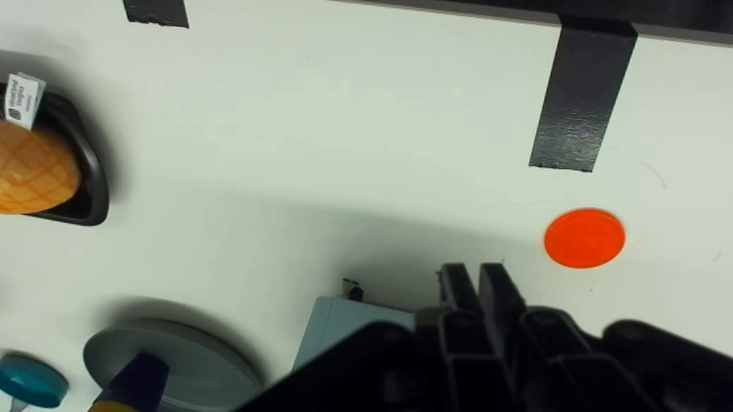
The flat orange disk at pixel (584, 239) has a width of 0.07 m.
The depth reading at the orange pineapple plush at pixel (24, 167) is 0.43 m.
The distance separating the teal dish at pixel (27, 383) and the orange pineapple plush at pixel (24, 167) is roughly 0.53 m.
